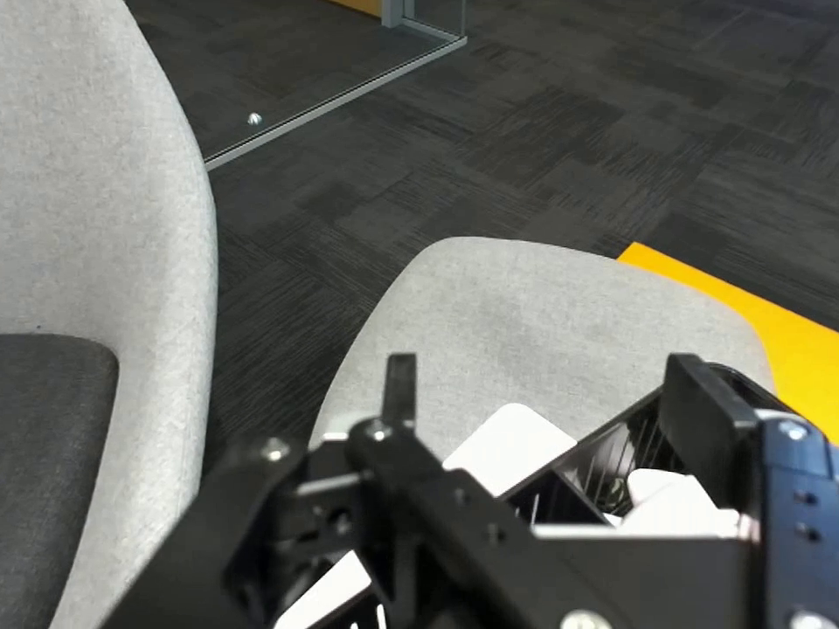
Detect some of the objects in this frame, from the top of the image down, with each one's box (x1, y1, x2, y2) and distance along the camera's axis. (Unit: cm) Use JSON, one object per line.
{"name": "glass partition", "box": [128, 0, 465, 165], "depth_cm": 216.6}
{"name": "grey fabric stool", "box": [312, 238, 773, 459], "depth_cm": 78.5}
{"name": "black plastic basket", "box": [502, 364, 793, 523], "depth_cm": 25.9}
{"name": "white paper", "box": [275, 404, 576, 629], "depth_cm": 36.5}

